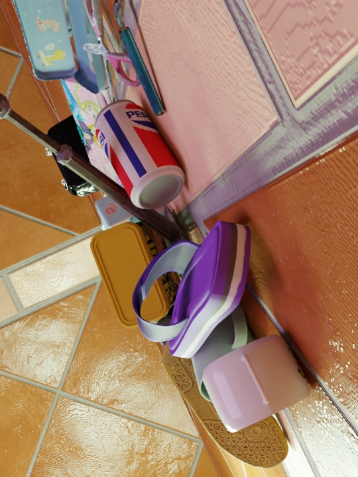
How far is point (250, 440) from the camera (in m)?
0.828
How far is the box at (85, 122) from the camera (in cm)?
102.6
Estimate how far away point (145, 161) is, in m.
0.708
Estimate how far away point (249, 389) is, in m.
0.561
